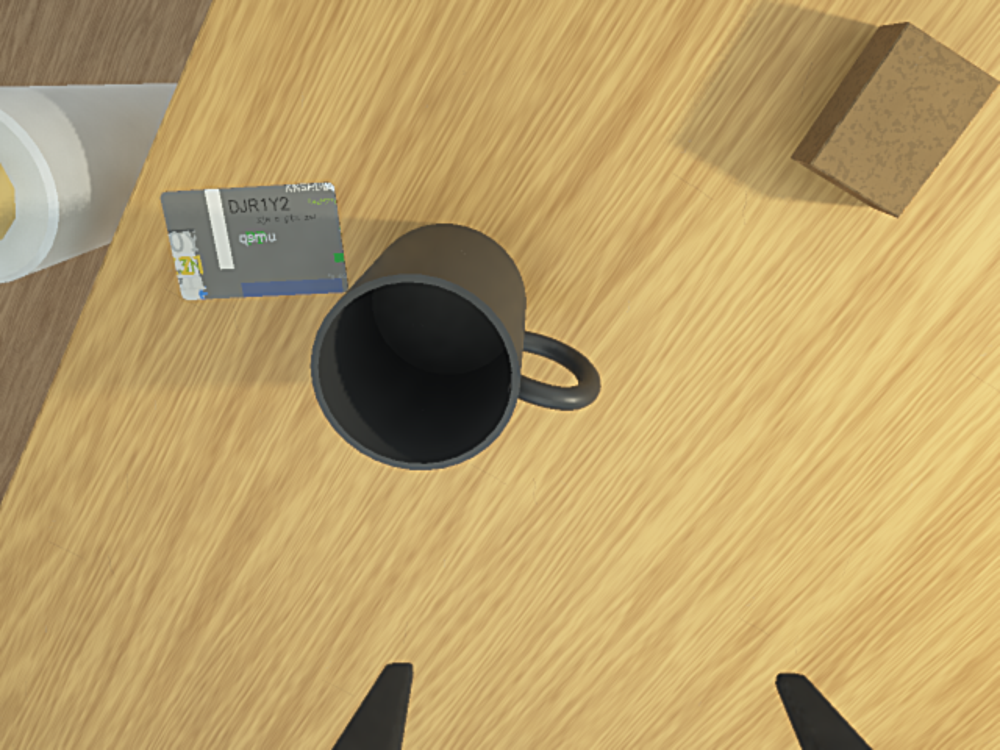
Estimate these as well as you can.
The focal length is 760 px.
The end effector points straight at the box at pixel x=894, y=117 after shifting 13.8 centimeters right and 10.0 centimeters up.
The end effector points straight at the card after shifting 14.3 centimeters left and 4.1 centimeters up.
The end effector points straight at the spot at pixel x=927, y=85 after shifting 14.9 centimeters right and 11.3 centimeters up.
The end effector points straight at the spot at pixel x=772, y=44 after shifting 9.5 centimeters right and 12.9 centimeters up.
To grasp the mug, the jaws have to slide left.
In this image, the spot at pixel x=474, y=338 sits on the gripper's left.
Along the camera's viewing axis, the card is 37.3 centimeters out.
